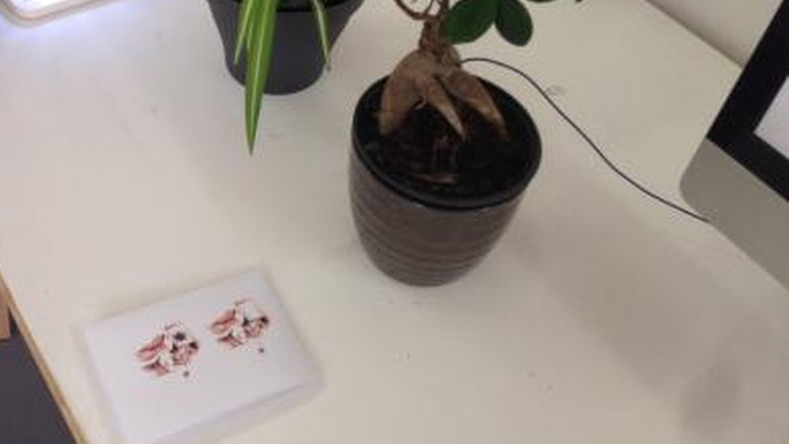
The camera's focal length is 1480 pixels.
i wonder if the black plant pot located at column 428, row 215 is wider than 30 cm
(Y/N) N
I'm trying to figure out if the black cable located at column 589, row 138 or the black plant pot located at column 428, row 215 is closer to the camera. Which? Reply in plain English. The black plant pot is closer to the camera.
The black plant pot located at column 428, row 215 and the black cable located at column 589, row 138: distance? Reply in plain English. Around 24 cm, point to point.
